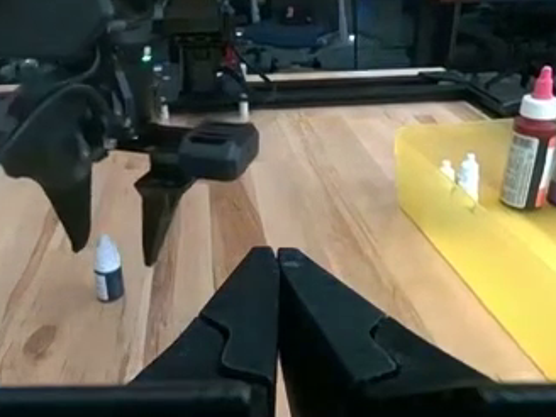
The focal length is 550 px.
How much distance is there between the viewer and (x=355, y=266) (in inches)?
15.41

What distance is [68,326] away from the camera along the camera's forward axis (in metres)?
0.327

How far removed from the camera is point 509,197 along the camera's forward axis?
0.492 meters

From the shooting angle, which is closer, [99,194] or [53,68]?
[53,68]

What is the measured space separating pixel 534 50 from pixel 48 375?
3.326 metres

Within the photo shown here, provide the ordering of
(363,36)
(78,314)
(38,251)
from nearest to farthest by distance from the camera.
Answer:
(78,314) < (38,251) < (363,36)

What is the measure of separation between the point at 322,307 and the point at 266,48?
266.1 centimetres

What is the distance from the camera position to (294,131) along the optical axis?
630 mm

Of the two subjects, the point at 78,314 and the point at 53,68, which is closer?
the point at 53,68

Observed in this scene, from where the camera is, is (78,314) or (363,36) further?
(363,36)

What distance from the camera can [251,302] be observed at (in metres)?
0.081

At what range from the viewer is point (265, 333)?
7.2 cm

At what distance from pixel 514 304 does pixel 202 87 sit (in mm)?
488

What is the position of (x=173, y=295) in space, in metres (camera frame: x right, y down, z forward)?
(-0.067, 0.056, 0.357)

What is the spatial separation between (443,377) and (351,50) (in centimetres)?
299.7

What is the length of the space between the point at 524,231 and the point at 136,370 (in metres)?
0.322

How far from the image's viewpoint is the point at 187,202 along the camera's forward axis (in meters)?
0.473

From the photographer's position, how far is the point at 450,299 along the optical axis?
36.4cm

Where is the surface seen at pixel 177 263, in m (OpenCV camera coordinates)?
(-0.071, 0.038, 0.390)

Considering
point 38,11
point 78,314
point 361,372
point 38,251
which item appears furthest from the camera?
point 38,251

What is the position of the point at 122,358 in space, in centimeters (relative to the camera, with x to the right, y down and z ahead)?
(-8.6, 8.3, 30.6)

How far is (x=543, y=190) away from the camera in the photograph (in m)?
0.494

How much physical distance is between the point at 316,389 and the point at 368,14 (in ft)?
10.467
